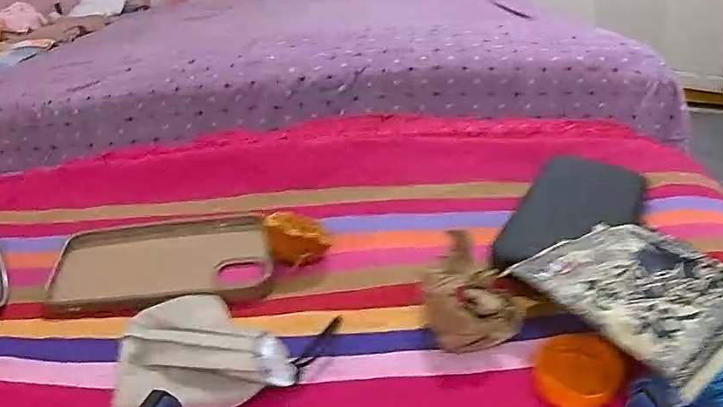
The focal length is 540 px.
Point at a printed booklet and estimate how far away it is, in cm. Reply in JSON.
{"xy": [646, 293], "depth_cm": 22.7}
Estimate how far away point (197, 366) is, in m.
0.216
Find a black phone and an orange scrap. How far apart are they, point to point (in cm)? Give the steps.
Black phone: pixel (576, 214), depth ≈ 32.9 cm
Orange scrap: pixel (297, 236), depth ≈ 30.3 cm
Gap across the image ≈ 17.1 cm
Depth gap = 32.9 − 30.3 = 2.6 cm
Straight-line distance = √(gap across the image² + depth gap²) = √(17.1² + 2.6²) = 17.3 cm
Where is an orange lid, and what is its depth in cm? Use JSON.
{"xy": [578, 373], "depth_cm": 22.5}
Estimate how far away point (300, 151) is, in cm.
41.1
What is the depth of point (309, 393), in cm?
23.1
